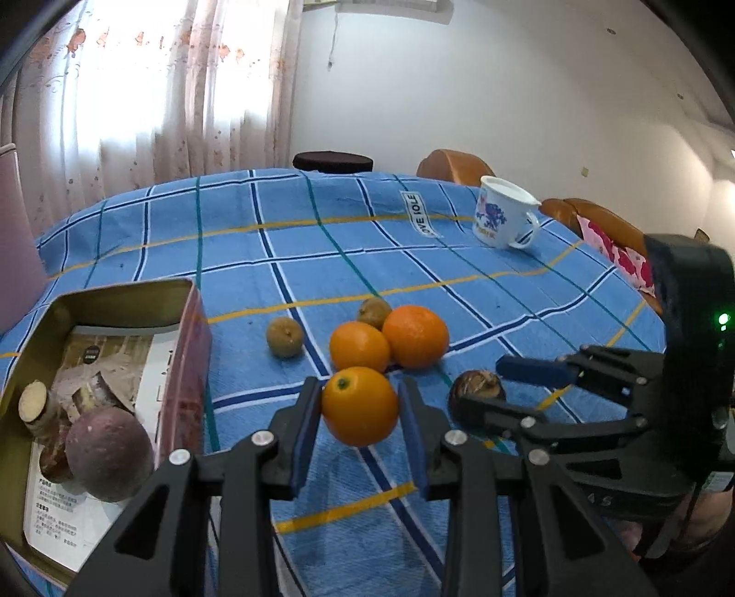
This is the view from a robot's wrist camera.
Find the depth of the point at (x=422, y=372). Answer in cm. Roughly 18.9 cm from the viewpoint.
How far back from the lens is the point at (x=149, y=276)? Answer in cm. I'd estimate 23.1 cm.
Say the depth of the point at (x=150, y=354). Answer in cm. Around 16.0 cm.
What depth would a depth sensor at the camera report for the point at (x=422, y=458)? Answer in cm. 7.1 cm from the camera.
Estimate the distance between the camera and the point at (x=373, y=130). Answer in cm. Roughly 201.8 cm from the viewpoint.
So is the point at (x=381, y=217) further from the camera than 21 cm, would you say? Yes.
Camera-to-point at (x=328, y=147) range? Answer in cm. Estimated at 213.3 cm.
